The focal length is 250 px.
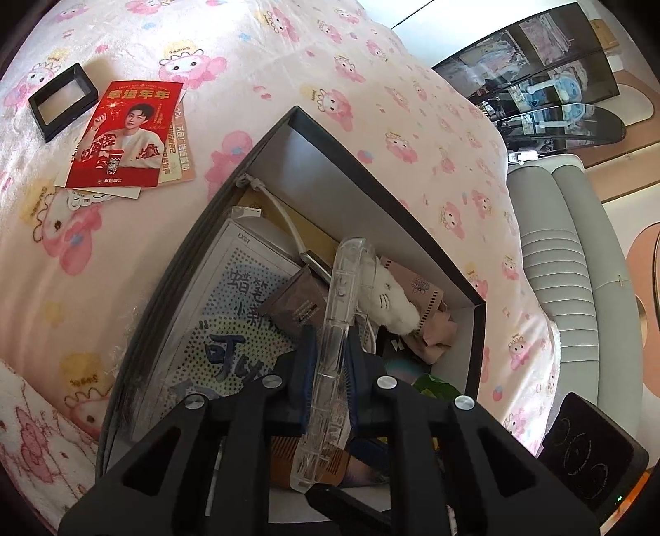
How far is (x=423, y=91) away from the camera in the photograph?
62.0 centimetres

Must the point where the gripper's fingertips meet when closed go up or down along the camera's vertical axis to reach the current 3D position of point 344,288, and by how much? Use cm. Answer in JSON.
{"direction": "up", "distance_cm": 2.6}

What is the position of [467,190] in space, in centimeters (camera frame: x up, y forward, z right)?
(19.5, 53.7, 34.6)

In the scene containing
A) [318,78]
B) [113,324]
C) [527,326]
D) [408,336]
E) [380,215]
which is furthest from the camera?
[527,326]

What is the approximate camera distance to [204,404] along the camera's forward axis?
0.207ft

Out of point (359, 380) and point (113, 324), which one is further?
point (113, 324)

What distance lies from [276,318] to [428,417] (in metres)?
0.128

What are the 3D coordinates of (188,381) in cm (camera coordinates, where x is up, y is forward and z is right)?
(-6.9, 13.0, -8.6)

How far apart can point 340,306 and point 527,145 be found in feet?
7.009

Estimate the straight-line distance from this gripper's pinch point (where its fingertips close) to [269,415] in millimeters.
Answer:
68

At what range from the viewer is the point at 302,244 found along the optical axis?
0.206m

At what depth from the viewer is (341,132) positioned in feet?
1.048

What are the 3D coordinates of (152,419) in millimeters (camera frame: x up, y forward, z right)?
(-92, 107, -107)

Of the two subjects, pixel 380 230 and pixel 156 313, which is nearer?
pixel 156 313

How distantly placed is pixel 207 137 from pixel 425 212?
35.1cm

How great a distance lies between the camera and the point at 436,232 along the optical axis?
41.3 centimetres

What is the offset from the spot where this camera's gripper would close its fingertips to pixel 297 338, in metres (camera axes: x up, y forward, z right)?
(-0.015, 0.047, -0.022)

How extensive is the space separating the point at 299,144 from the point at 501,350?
0.501 meters

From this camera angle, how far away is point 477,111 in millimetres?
794

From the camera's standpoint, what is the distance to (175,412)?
0.057 metres

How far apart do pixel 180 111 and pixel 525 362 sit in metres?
0.701

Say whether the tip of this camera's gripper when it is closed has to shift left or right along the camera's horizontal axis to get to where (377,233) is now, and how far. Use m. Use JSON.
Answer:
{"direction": "right", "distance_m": 0.044}

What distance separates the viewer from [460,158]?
57.8 cm

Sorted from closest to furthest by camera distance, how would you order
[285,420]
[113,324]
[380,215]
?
1. [285,420]
2. [113,324]
3. [380,215]

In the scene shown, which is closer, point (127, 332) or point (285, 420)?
point (285, 420)

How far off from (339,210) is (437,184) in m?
0.352

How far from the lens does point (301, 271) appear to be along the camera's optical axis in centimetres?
18.6
